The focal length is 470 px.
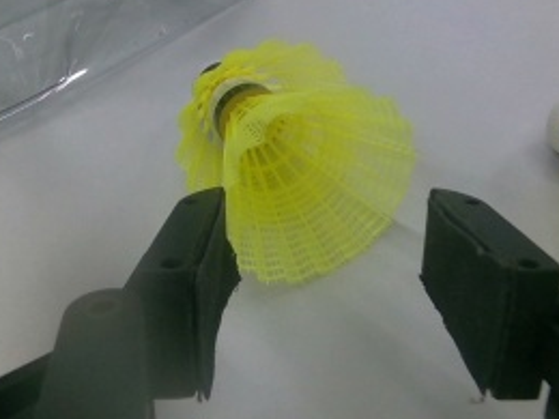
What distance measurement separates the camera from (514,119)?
0.615 ft

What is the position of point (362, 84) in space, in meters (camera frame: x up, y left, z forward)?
(0.058, -0.039, 0.216)

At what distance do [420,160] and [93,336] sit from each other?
14.8cm

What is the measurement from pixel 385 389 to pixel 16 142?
20.1cm

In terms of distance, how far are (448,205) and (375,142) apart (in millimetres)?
71

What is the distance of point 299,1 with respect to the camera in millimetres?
272

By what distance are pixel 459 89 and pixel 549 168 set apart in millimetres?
55

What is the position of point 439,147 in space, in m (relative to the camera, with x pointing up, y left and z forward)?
(0.025, -0.064, 0.185)

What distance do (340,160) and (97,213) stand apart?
10.0 cm

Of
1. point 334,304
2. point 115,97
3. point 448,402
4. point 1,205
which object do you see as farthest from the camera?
point 115,97

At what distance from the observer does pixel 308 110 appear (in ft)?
0.532

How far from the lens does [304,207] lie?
0.169 metres

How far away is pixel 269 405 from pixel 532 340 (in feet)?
0.270

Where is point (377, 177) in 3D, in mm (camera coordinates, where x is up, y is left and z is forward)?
(11, -34, 162)

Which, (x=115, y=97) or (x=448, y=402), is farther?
(x=115, y=97)

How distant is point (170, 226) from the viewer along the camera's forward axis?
85mm

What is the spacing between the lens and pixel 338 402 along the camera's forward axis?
0.131 metres

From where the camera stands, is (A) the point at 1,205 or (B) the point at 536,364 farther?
(A) the point at 1,205

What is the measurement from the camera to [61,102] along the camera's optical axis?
9.56 inches

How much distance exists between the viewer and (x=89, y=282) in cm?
16.9

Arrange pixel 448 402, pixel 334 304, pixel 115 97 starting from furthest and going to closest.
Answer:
pixel 115 97 > pixel 334 304 > pixel 448 402

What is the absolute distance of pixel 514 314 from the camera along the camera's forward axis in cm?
7.0

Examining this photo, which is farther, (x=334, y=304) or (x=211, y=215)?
(x=334, y=304)
